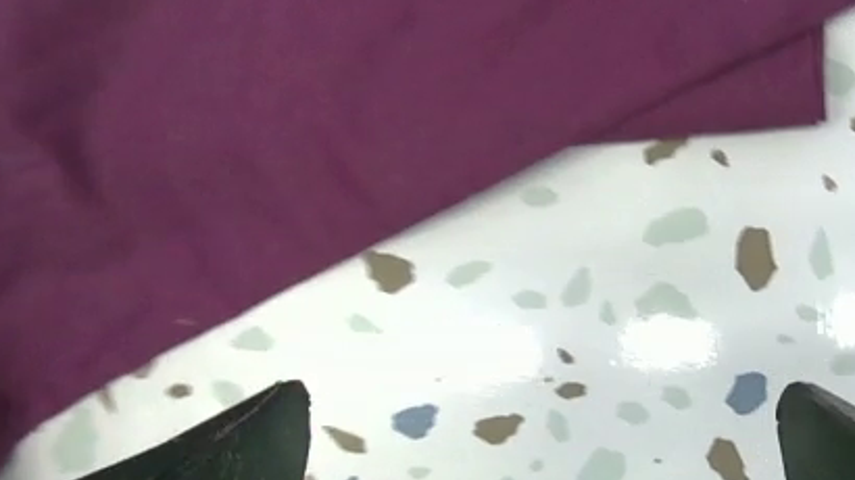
### how far do I still have to push forward to be even with the purple cloth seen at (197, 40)
(Unit: cm) Just the number.
17.6

### State whether the purple cloth appears left or right of the gripper.
left

